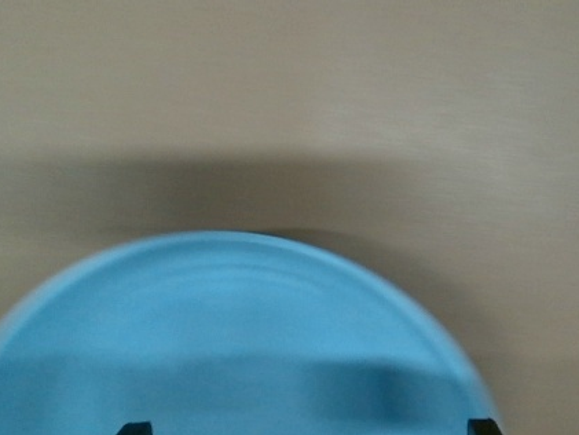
Farther one, point (301,350) or point (457,361)?
Answer: point (301,350)
Can you tell how far point (101,427) is from the camera?
Answer: 0.213 metres
How much is the distance from point (301,350) to point (359,57)?
Answer: 0.112 metres
How far does the camera sit from point (74,80)?
Answer: 0.208 metres
Tell me the distance between point (457,361) and point (74,80).
Answer: 0.172 metres
the depth at point (541,255)?
Answer: 0.193 metres
So how far away from us is point (359,57) in this picture?
Answer: 0.196 metres
